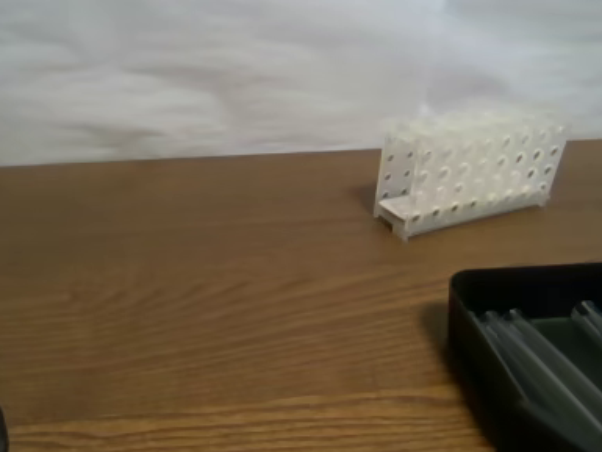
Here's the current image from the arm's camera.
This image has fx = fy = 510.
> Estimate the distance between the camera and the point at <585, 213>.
534 millimetres
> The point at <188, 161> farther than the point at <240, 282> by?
199 millimetres
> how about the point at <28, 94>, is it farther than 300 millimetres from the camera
yes
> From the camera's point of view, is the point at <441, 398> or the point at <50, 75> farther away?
the point at <50, 75>
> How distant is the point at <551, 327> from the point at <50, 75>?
542 millimetres
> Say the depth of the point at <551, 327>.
375 millimetres
